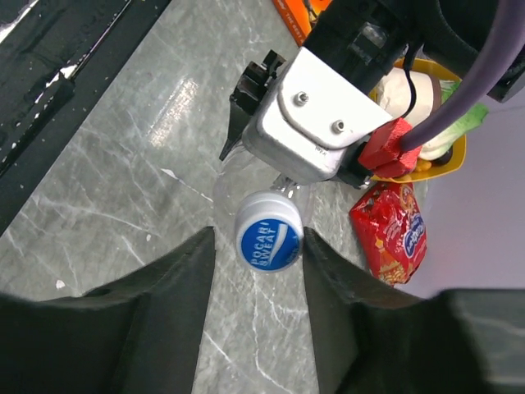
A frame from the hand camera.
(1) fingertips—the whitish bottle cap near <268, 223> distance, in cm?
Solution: 1.4
